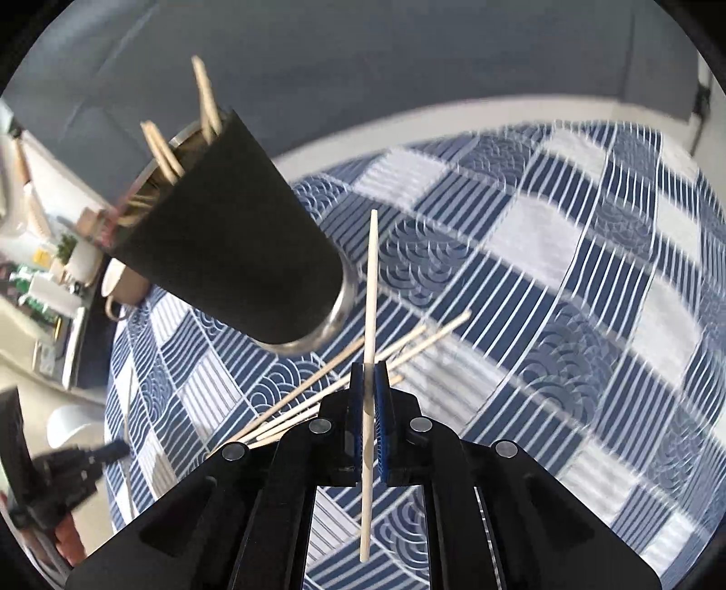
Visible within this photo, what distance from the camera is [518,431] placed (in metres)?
0.146

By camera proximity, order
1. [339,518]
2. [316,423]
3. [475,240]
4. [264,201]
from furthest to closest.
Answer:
[475,240], [339,518], [264,201], [316,423]

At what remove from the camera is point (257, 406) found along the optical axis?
0.216m

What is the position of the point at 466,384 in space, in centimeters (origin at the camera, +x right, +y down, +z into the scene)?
(6.9, 5.5, 17.1)

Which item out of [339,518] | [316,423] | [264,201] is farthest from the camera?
[339,518]

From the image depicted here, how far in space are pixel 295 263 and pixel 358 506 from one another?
17.1 cm

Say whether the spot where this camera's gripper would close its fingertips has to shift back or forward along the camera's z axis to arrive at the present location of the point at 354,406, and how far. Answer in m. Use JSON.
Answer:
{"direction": "back", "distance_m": 0.040}

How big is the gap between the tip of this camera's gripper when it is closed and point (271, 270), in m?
0.079

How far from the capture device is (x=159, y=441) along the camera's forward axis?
0.236 metres

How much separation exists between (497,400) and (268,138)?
0.398 metres

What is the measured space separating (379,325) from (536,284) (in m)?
0.125

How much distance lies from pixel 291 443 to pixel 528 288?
187mm

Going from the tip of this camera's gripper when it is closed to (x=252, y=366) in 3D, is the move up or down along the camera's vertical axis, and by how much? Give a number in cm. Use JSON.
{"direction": "down", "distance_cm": 2.1}

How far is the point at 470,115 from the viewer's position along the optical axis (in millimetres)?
274

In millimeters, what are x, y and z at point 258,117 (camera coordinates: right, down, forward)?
(-135, -241, 290)

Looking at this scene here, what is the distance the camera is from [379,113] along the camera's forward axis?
303 mm

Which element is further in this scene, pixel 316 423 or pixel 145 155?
pixel 145 155

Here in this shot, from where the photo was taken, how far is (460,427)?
0.530ft

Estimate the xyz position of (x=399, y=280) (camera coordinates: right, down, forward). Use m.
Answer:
(0.029, -0.017, 0.219)

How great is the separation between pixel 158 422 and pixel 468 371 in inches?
13.35

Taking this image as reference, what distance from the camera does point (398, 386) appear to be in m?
0.187

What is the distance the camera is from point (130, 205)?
13.0 cm

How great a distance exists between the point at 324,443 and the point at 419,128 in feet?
1.129

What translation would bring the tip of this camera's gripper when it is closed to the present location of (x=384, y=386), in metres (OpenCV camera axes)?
(0.008, -0.004, -0.027)

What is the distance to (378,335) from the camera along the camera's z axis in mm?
207

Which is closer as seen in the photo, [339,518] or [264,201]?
[264,201]
